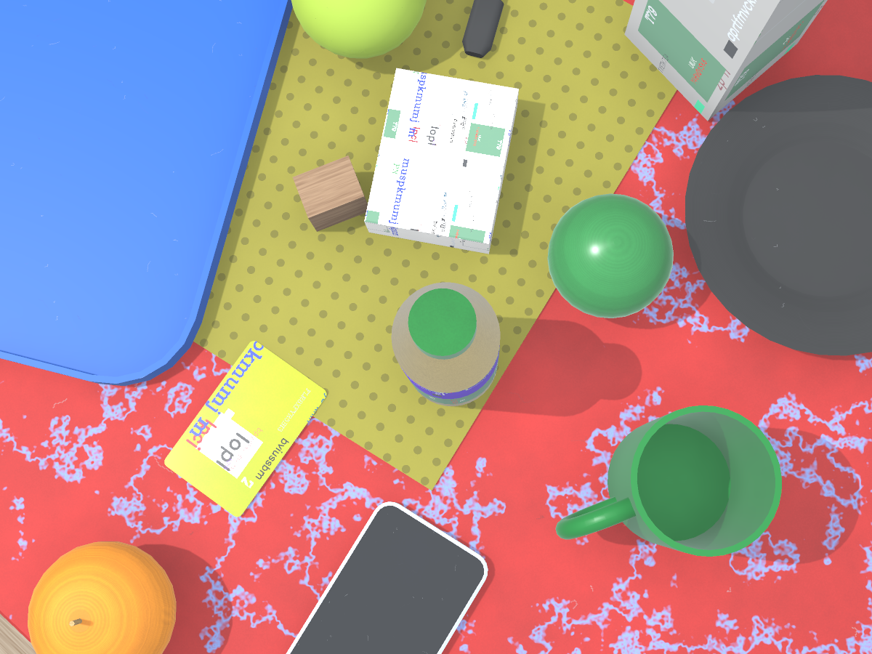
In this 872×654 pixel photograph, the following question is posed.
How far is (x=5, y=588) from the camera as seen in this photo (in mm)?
611

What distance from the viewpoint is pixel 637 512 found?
51.1 cm

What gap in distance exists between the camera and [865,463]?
60.0cm

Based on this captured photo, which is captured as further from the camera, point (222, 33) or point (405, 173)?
point (222, 33)

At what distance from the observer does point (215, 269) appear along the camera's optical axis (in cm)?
62.8

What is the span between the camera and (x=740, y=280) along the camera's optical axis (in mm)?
606

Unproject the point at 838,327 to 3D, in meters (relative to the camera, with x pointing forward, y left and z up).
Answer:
(0.600, -0.221, 0.000)

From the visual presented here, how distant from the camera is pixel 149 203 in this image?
0.636 m

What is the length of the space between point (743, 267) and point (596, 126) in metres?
0.117

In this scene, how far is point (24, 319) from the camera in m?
0.629

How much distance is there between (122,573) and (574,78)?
0.371 meters

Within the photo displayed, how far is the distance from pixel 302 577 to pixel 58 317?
0.204 m

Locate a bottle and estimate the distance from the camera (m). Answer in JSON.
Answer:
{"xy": [447, 343], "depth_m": 0.477}

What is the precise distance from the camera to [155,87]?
64.6 cm

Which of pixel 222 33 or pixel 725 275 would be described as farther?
pixel 222 33

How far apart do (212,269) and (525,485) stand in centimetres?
21.4

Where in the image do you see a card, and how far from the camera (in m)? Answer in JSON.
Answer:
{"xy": [245, 428], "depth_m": 0.616}

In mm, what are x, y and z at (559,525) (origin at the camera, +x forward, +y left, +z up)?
(542, -61, -98)
